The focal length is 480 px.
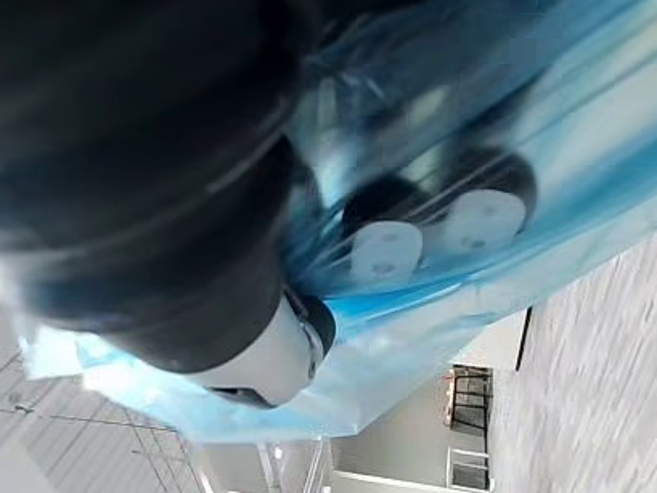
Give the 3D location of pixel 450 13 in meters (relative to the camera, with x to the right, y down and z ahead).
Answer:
(0.017, -0.033, 0.069)

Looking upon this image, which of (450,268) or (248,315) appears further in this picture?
(450,268)

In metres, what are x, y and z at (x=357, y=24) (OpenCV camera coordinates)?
(0.004, -0.030, 0.066)

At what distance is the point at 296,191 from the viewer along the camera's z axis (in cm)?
9.5

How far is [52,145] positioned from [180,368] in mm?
47

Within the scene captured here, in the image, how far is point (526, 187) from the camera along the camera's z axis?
102 mm

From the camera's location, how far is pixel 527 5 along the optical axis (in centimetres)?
7.2

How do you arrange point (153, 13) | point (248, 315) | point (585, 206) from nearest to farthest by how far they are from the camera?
point (153, 13)
point (248, 315)
point (585, 206)

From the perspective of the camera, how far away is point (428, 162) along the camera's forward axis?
9.6 cm

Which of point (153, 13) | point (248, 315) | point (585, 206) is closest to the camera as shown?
point (153, 13)

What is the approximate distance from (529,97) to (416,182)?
26 mm

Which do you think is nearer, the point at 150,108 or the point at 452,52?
the point at 150,108

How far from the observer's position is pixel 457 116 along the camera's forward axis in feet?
0.290

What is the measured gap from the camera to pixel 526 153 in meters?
0.097

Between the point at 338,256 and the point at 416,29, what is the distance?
0.173 feet

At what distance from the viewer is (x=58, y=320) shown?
6.3cm

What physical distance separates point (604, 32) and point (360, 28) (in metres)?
0.042

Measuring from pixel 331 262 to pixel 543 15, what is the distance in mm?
62

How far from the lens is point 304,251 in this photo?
10.7cm

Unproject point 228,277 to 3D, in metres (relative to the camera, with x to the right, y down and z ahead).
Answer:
(-0.013, 0.004, 0.065)

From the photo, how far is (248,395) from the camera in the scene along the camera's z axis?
0.325 ft

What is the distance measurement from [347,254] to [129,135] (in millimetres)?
67
